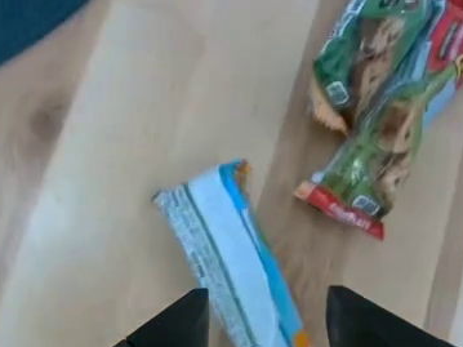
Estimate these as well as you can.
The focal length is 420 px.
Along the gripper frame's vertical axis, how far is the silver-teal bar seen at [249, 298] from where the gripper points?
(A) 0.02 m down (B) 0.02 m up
A
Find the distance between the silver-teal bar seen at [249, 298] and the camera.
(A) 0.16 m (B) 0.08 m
A
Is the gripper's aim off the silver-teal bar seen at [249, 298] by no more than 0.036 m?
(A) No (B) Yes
B
